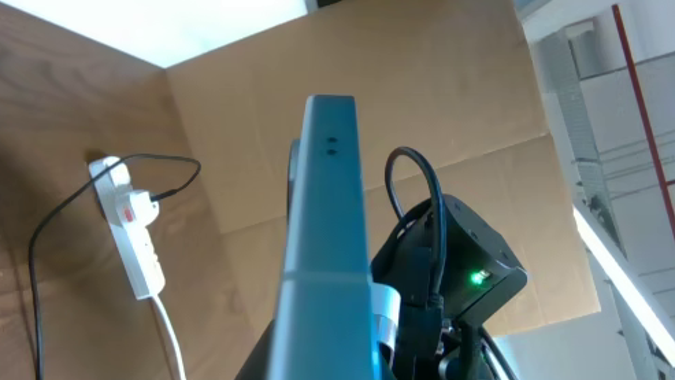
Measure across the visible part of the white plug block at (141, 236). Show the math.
Real size ≈ 18.7 cm
Edges: (115, 168), (161, 288)
Size in the image = √((161 - 115)² + (288 - 168)²) = 129 px
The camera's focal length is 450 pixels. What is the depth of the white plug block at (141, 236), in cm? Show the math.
Depth = focal length · real size / size in the image = 450 · 18.7 / 129 = 65.2 cm
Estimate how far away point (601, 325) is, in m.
3.514
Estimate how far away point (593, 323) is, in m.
3.519
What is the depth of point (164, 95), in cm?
99.6
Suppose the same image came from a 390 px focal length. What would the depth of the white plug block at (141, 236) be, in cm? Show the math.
Depth = focal length · real size / size in the image = 390 · 18.7 / 129 = 56.5 cm
